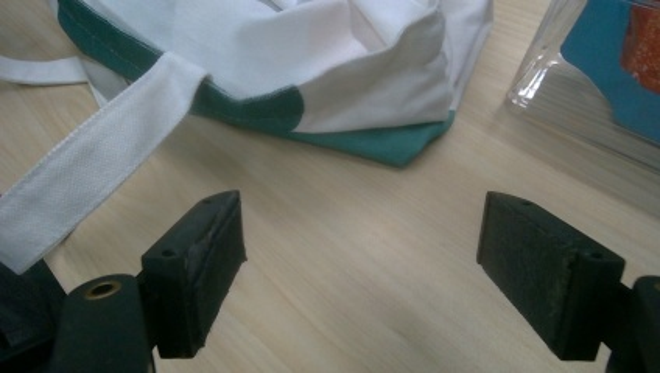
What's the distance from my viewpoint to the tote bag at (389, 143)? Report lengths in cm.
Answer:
around 18.4 cm
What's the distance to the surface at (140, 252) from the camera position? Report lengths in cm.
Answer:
around 17.7 cm
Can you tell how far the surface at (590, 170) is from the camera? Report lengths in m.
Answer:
around 0.182 m
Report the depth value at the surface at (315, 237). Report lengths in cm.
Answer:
around 17.4 cm
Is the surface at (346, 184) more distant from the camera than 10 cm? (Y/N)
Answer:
Y
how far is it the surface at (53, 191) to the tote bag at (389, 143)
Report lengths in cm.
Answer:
around 14.9 cm
